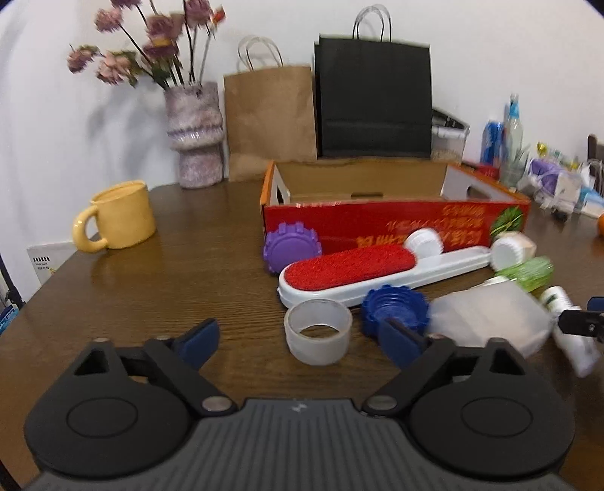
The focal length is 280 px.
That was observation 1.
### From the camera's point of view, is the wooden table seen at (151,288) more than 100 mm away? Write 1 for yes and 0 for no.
1

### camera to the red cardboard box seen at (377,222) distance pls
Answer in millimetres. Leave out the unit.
265

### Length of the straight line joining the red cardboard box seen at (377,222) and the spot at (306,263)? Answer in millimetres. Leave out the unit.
83

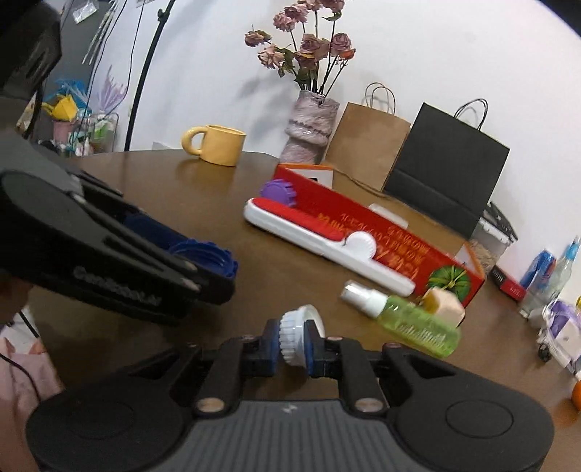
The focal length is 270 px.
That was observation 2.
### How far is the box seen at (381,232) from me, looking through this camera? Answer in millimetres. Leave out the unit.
331

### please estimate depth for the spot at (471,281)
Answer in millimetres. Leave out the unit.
287

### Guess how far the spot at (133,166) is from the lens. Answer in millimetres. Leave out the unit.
398

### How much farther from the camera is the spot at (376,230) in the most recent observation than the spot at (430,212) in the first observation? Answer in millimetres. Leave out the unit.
70

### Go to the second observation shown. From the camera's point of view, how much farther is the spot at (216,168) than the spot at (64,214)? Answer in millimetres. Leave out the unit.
452

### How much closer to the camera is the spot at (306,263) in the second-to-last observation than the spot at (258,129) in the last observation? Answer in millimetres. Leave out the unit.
666

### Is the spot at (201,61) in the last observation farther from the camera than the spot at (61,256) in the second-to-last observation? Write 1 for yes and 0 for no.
1

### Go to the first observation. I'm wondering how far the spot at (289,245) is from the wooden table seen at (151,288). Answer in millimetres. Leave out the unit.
157

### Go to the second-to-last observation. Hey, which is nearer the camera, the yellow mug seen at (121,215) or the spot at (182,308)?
spot at (182,308)

